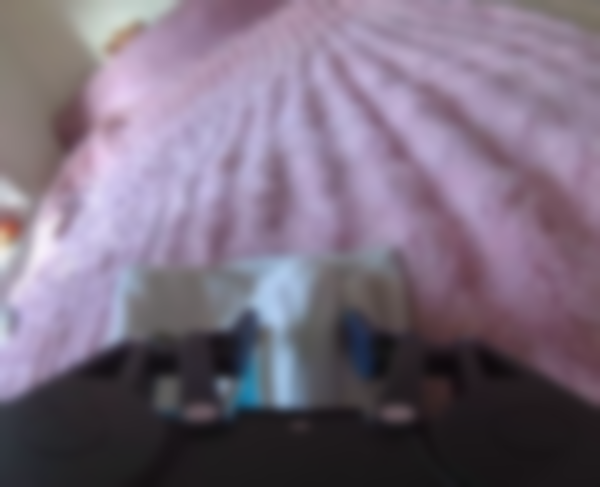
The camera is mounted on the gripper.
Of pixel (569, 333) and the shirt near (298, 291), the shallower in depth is pixel (569, 333).
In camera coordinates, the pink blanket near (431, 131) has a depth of 0.237 metres.
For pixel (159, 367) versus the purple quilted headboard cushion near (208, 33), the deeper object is the purple quilted headboard cushion near (208, 33).
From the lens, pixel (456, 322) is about 0.142 metres away.
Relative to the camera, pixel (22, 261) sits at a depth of 1.143 metres.
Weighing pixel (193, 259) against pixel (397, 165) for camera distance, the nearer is pixel (397, 165).
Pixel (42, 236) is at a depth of 1.047 metres.
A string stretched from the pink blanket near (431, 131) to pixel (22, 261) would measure 1.684 metres.
